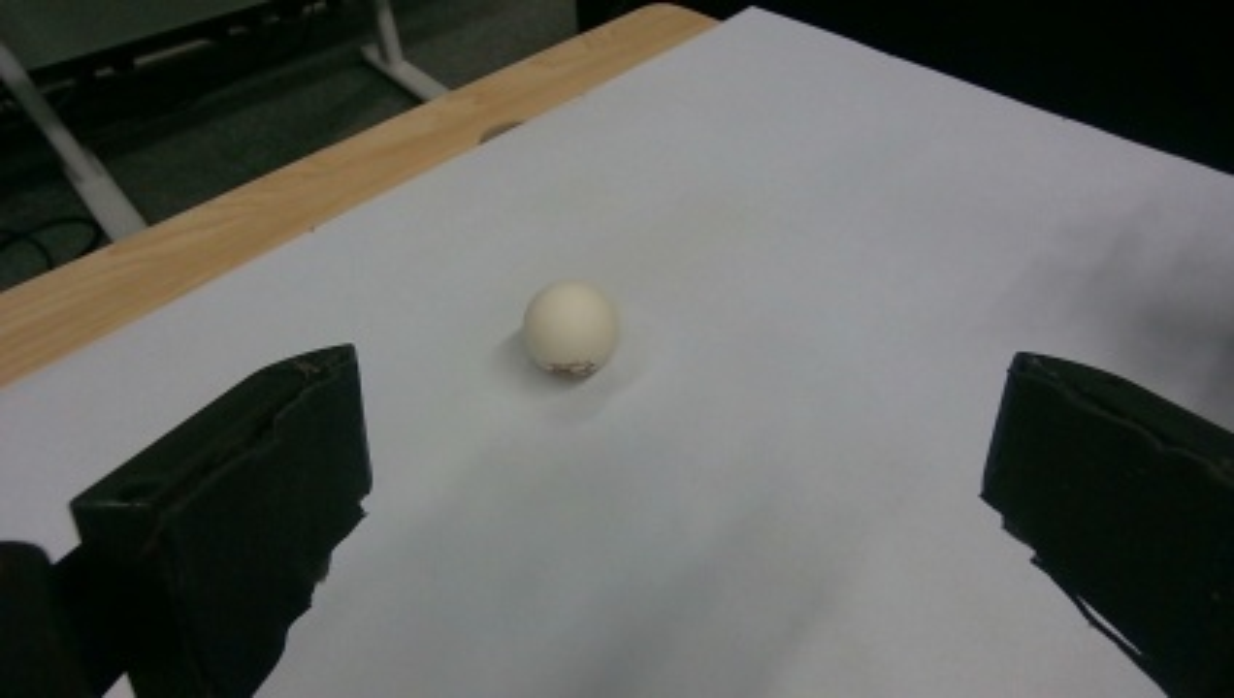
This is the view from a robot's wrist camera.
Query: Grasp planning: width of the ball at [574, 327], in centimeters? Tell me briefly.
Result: To fit around the ball at [574, 327], the fingers should spread 3.9 centimeters.
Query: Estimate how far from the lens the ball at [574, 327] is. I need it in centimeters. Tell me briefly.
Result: In this image, the depth of the ball at [574, 327] is roughly 25.1 centimeters.
